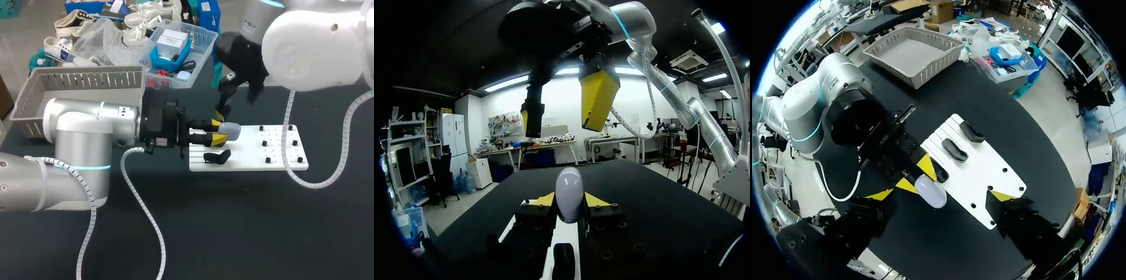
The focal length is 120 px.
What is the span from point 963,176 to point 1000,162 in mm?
106

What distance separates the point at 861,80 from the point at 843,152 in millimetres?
283

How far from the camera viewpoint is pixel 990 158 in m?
0.297

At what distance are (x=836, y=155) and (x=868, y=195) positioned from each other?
0.189 metres

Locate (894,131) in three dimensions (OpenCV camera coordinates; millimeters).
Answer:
(-64, -20, 159)

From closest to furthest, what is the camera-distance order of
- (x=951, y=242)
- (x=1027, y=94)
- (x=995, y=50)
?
(x=951, y=242), (x=995, y=50), (x=1027, y=94)

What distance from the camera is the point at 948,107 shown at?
33.5cm

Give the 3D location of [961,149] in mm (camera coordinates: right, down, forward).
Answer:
(49, 6, 303)

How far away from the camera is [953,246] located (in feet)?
0.850

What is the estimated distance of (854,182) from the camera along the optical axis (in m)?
0.296

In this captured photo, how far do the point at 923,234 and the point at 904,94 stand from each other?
1.365ft

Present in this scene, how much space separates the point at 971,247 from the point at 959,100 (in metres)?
0.432

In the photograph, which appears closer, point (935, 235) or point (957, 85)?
point (935, 235)

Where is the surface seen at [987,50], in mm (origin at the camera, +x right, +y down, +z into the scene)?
(292, -620, 569)

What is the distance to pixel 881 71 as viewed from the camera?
1.230 feet

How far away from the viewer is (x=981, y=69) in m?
0.516

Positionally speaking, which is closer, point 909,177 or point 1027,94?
point 909,177

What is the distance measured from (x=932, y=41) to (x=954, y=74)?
0.206m

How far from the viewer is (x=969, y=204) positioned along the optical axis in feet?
0.909

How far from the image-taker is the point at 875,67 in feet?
1.262

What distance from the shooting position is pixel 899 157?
0.532 feet

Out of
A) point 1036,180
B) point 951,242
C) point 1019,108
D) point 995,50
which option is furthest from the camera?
point 995,50

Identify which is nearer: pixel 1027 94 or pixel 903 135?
pixel 903 135
